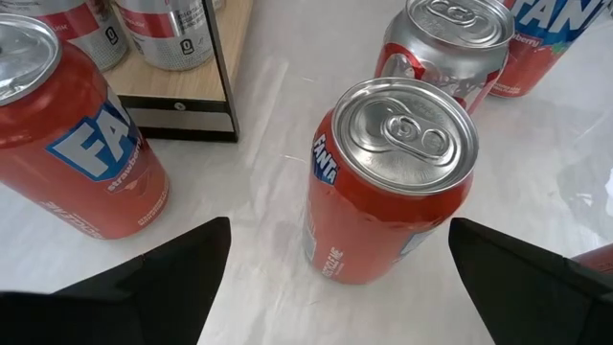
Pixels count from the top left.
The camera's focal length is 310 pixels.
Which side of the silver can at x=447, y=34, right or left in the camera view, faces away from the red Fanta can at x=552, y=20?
Left.
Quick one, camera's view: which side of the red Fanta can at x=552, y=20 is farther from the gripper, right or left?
Right.
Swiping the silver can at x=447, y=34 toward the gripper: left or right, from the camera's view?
Left.
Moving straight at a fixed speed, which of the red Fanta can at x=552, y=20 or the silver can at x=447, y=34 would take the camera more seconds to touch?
The red Fanta can.
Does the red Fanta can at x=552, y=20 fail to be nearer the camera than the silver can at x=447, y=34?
Yes.
